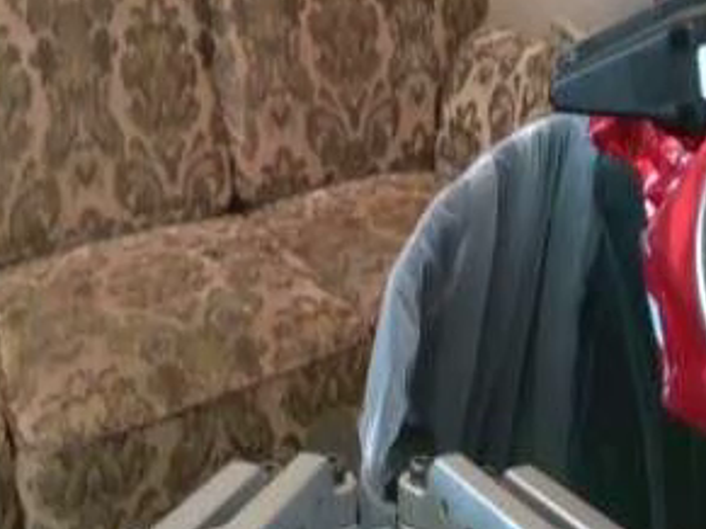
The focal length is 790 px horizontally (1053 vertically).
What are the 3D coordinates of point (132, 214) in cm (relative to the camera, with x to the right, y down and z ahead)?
(-47.3, -8.3, 166.4)

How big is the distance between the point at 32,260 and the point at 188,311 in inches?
18.59

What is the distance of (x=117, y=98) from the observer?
1.64 meters

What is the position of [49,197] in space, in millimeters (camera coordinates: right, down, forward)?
(-624, -106, 1592)

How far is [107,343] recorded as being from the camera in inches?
49.07

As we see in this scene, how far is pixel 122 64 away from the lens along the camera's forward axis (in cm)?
164.7

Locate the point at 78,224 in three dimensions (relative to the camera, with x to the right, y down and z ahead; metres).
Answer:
(-0.571, -0.066, 1.617)

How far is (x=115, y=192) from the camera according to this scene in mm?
1647

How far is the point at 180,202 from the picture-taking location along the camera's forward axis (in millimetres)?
1712

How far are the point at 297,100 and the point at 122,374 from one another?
2.568 ft

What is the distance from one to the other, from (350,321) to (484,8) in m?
0.99

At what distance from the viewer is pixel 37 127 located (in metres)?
1.58

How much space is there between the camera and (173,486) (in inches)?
45.63

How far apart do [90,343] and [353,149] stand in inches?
31.87

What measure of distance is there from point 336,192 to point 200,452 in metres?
0.75

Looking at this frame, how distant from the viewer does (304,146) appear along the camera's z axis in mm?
1822

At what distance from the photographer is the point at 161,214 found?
169.3 centimetres

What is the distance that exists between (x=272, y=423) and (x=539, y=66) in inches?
32.91
